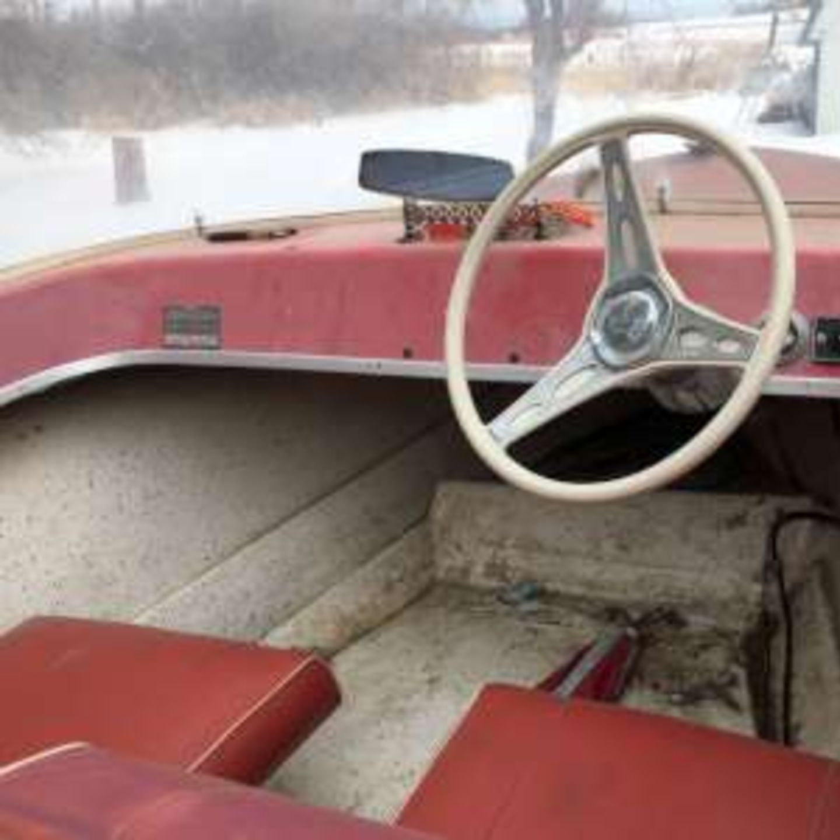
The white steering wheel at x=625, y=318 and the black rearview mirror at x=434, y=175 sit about 0.40 metres from each other.
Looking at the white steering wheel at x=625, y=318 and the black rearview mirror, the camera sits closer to the white steering wheel.
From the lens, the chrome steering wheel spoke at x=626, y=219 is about 1.71 metres away.
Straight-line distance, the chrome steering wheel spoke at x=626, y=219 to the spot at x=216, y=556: 0.89 metres.
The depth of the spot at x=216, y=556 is 2.30 metres.
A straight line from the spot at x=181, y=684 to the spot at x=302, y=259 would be 0.53 metres long.
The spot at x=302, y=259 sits 1.99 metres from the camera.
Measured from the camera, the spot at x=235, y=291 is 2.03 metres away.
